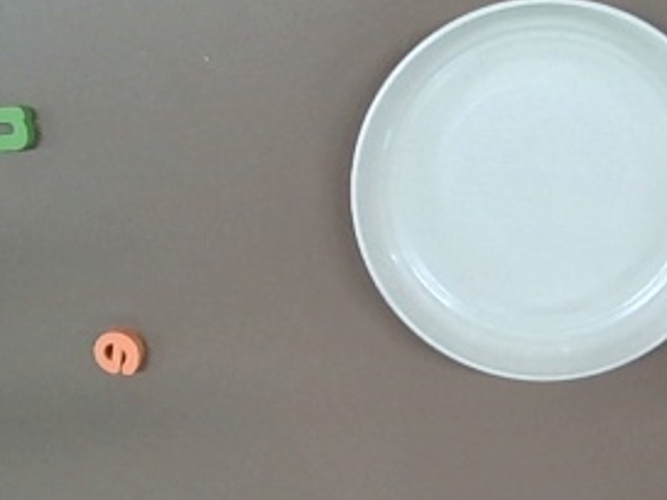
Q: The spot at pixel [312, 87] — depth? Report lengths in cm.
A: 50.7 centimeters
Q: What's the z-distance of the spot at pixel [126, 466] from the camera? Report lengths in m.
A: 0.585 meters
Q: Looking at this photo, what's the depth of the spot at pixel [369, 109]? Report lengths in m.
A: 0.481 meters
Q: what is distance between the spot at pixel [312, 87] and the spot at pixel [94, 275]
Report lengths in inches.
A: 6.5 inches
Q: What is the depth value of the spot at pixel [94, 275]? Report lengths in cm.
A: 55.7 centimeters
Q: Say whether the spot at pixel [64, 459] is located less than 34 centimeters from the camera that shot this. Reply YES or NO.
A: NO
